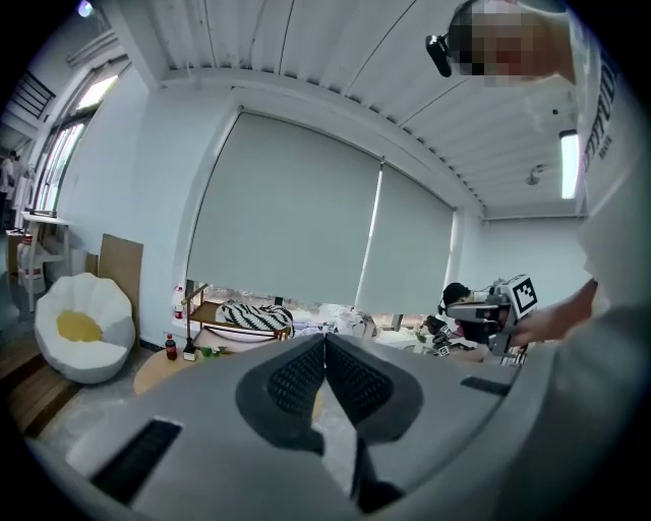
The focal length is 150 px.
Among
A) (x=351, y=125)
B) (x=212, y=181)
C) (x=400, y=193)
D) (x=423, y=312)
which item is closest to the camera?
(x=212, y=181)

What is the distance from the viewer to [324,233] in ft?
4.94

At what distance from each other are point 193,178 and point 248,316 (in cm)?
117.2

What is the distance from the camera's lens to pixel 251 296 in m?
1.48

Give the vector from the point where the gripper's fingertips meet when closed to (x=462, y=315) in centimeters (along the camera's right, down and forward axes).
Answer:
(26.1, 5.9, 12.1)

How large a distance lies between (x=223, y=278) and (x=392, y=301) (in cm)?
190.8

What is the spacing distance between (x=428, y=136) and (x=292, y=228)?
2006 mm

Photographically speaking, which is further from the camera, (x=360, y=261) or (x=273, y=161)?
(x=360, y=261)

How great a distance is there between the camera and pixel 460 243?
6.805 feet

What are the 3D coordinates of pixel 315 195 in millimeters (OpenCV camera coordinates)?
(-88, -624, 1453)

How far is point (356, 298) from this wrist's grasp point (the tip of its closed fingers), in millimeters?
1641

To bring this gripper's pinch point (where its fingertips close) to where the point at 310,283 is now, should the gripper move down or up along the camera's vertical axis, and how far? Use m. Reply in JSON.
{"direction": "down", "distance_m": 0.189}

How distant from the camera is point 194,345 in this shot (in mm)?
762

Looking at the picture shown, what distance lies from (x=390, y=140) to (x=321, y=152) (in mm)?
816

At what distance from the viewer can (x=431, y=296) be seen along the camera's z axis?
209.2 cm

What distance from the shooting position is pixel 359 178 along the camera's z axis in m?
1.59

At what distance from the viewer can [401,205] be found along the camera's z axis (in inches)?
70.57

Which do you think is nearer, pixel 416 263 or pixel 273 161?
pixel 273 161

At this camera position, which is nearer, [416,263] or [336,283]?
[336,283]

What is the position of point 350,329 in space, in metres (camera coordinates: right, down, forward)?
(0.260, 0.713, 1.459)

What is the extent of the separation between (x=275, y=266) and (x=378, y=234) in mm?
1184

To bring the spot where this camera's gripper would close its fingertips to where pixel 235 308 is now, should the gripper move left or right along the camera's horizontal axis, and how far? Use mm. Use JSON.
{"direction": "left", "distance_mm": 604}

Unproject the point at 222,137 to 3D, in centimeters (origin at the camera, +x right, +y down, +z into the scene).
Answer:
(-100.0, -118.4, 109.8)

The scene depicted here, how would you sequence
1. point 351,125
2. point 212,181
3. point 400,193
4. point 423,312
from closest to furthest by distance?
point 212,181 → point 351,125 → point 400,193 → point 423,312

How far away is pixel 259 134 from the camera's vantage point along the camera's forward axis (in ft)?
4.06

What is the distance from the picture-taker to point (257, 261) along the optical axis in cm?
132.5

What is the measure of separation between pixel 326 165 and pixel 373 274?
4.290ft
